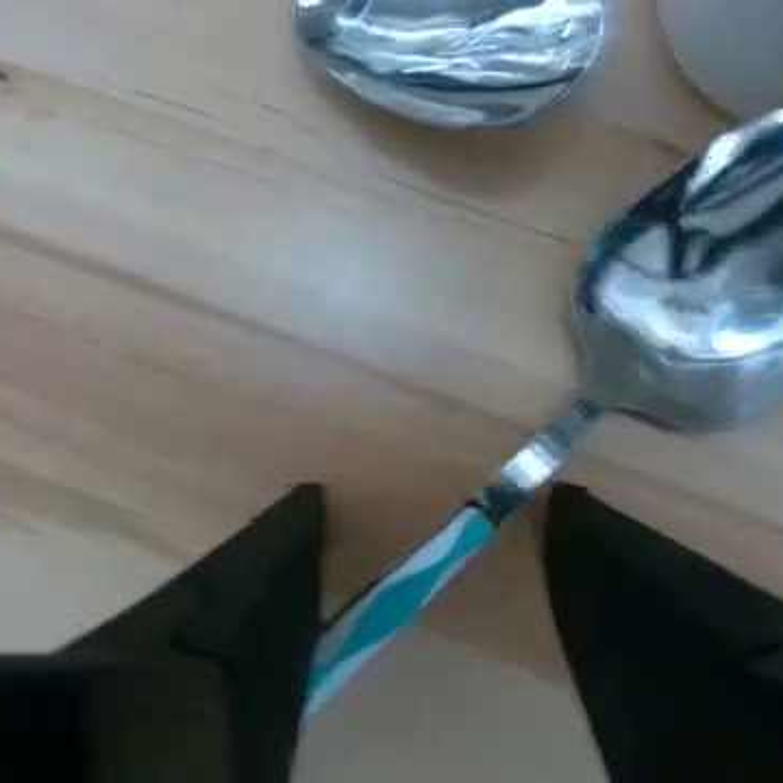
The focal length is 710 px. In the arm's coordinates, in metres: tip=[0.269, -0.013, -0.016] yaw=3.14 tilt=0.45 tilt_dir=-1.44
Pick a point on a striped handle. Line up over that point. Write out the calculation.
Striped handle: at (388, 605)
Going straight down, the gripper lands at: (442, 511)
Error right in the image: about -0.008 m
Error up in the image: about -0.013 m
Image right, in the arm's axes = (cos(yaw), sin(yaw)) = (cos(3.14), sin(3.14)) = (-1.000, 0.002)
Image up, in the arm's axes = (-sin(yaw), cos(yaw)) = (-0.002, -1.000)
Move = error right * image right + error up * image up = -0.008 * (-1.000, 0.002) + (-0.013) * (-0.002, -1.000) = (0.008, 0.013) m
Target = tip + move = (0.269, -0.013) + (0.008, 0.013) = (0.277, 0.000) m
Length of the move = sqrt(0.008^2 + 0.013^2) = 0.015 m
Lined up before moving (within 0.02 m)? 0.015 < 0.02, so yes
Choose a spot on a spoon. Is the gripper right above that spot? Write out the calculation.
Spoon: at (464, 64)
Going straight down, the gripper lands at: (442, 511)
Error right in the image: about 0.004 m
Error up in the image: about 0.064 m
Image right, in the arm's axes = (cos(yaw), sin(yaw)) = (cos(3.14), sin(3.14)) = (-1.000, 0.002)
Image up, in the arm's axes = (-sin(yaw), cos(yaw)) = (-0.002, -1.000)
Move = error right * image right + error up * image up = 0.004 * (-1.000, 0.002) + 0.064 * (-0.002, -1.000) = (-0.004, -0.064) m
Target = tip + move = (0.269, -0.013) + (-0.004, -0.064) = (0.265, -0.077) m
Length of the move = sqrt((-0.004)^2 + (-0.064)^2) = 0.064 m
Lined up (within 0.02 m)? 0.064 >= 0.02, so no
